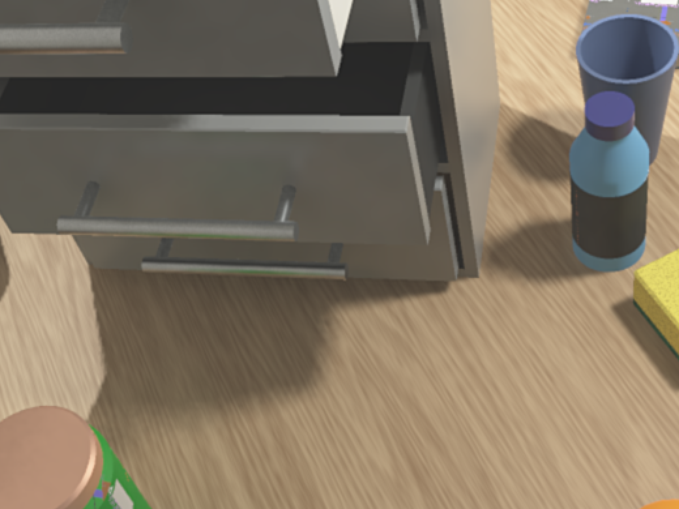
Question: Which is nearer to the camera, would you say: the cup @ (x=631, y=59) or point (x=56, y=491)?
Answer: point (x=56, y=491)

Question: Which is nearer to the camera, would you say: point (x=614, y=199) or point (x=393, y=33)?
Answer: point (x=393, y=33)

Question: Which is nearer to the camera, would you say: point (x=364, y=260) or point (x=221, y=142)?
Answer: point (x=221, y=142)

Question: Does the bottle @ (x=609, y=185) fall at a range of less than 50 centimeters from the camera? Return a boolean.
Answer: false

